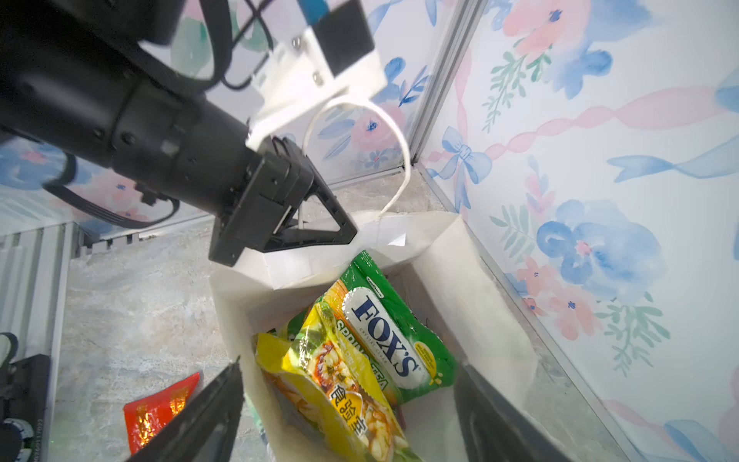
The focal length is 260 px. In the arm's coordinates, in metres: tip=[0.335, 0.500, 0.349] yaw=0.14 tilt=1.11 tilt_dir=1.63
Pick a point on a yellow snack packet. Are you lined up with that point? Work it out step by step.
Yellow snack packet: pixel (319, 371)
Spot straight below the gripper: (322, 406)
Gap right in the image: about -0.004 m
Gap up in the image: about 0.019 m
Image right, in the arm's axes = (cos(yaw), sin(yaw)) = (cos(0.14), sin(0.14)) = (0.990, 0.140)
Image up, in the arm's axes = (-sin(yaw), cos(yaw)) = (-0.140, 0.990)
Move = gap right * image right + gap up * image up = -0.004 * (0.990, 0.140) + 0.019 * (-0.140, 0.990) = (-0.007, 0.018) m
Target = tip + move = (0.335, 0.500) + (-0.007, 0.018) = (0.328, 0.518) m
Distance to move = sqrt((-0.007)^2 + 0.018^2) = 0.019 m
Lined up (within 0.02 m)? 0.019 < 0.02, so yes
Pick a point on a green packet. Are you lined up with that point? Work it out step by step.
Green packet: pixel (412, 361)
Spot straight below the gripper: (322, 406)
Gap right in the image: about 0.082 m
Gap up in the image: about 0.034 m
Image right, in the arm's axes = (cos(yaw), sin(yaw)) = (cos(0.14), sin(0.14)) = (0.990, 0.140)
Image up, in the arm's axes = (-sin(yaw), cos(yaw)) = (-0.140, 0.990)
Move = gap right * image right + gap up * image up = 0.082 * (0.990, 0.140) + 0.034 * (-0.140, 0.990) = (0.076, 0.045) m
Target = tip + move = (0.335, 0.500) + (0.076, 0.045) = (0.411, 0.545) m
Distance to move = sqrt(0.076^2 + 0.045^2) = 0.088 m
Lined up (within 0.02 m)? 0.088 >= 0.02, so no
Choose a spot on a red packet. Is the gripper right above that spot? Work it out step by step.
Red packet: pixel (150, 412)
Spot straight below the gripper: (322, 406)
Gap right in the image: about -0.197 m
Gap up in the image: about 0.008 m, ignoring height (the point only appears below the landing spot because of the viewpoint)
Image right, in the arm's axes = (cos(yaw), sin(yaw)) = (cos(0.14), sin(0.14)) = (0.990, 0.140)
Image up, in the arm's axes = (-sin(yaw), cos(yaw)) = (-0.140, 0.990)
Move = gap right * image right + gap up * image up = -0.197 * (0.990, 0.140) + 0.008 * (-0.140, 0.990) = (-0.196, -0.020) m
Target = tip + move = (0.335, 0.500) + (-0.196, -0.020) = (0.139, 0.480) m
Distance to move = sqrt((-0.196)^2 + (-0.020)^2) = 0.197 m
Lined up (within 0.02 m)? 0.197 >= 0.02, so no
